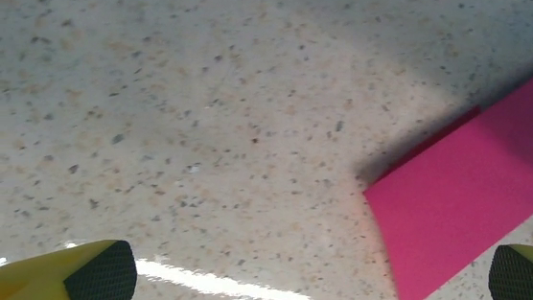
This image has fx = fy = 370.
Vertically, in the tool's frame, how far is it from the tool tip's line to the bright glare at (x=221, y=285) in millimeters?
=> down by 70
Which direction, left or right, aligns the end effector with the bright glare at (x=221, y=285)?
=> left
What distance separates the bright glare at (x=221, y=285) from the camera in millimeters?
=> 170
